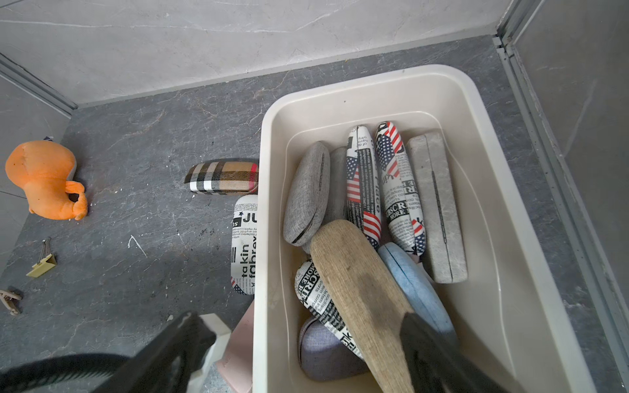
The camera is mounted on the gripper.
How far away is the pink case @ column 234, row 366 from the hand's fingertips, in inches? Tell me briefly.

About 11.8 inches.

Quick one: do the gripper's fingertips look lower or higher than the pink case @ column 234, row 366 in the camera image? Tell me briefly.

The gripper's fingertips are higher in the camera image.

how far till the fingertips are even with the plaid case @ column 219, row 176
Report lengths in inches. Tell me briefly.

13.0 inches ahead.

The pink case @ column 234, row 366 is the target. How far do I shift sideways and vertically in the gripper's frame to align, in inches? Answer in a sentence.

Move 3.9 inches left and 10.2 inches down.

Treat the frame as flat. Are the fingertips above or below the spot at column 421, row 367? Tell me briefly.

The fingertips appear above the spot at column 421, row 367 in the frame.

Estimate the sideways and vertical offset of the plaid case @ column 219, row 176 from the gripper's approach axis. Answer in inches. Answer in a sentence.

Go 6.4 inches left and 2.7 inches down.

